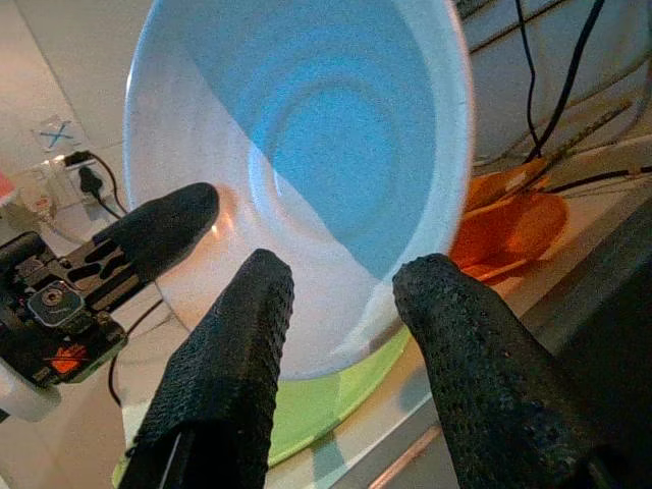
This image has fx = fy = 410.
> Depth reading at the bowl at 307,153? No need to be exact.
Roughly 0.20 m.
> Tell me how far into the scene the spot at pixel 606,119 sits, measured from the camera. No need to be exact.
Estimated at 0.35 m.
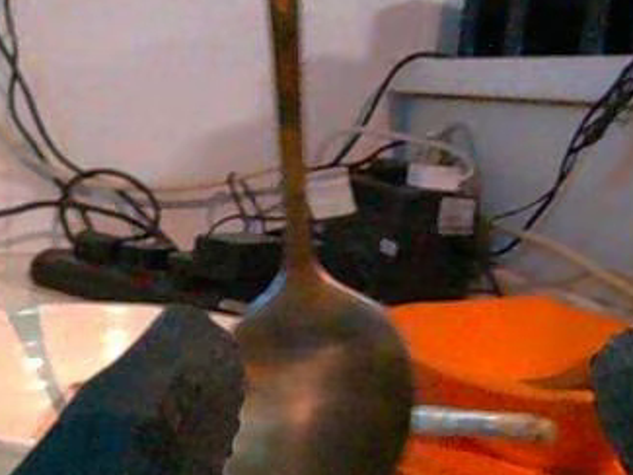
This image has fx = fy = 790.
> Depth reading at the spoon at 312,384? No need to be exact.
Roughly 0.17 m.
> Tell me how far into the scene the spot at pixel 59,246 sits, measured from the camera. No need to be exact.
Estimated at 0.80 m.
